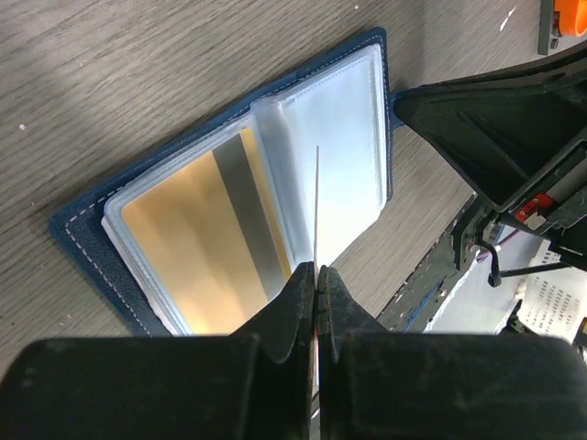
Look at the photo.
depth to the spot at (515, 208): 19.2 centimeters.
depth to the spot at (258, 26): 14.2 centimeters.
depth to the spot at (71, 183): 11.8 centimeters.
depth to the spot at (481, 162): 20.2 centimeters.
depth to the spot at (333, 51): 17.1 centimeters.
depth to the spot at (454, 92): 19.3 centimeters.
